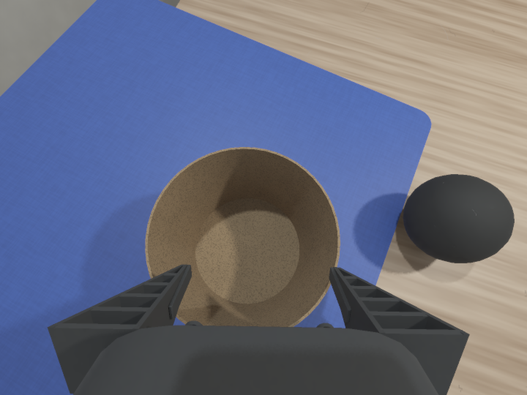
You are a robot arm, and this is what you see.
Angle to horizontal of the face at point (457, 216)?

36°

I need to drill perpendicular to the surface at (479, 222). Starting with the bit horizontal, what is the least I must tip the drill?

67°

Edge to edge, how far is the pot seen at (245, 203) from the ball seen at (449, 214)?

7 cm

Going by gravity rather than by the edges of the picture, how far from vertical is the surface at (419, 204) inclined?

15°

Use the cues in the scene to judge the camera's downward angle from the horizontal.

73°

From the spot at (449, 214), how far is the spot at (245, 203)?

15 cm

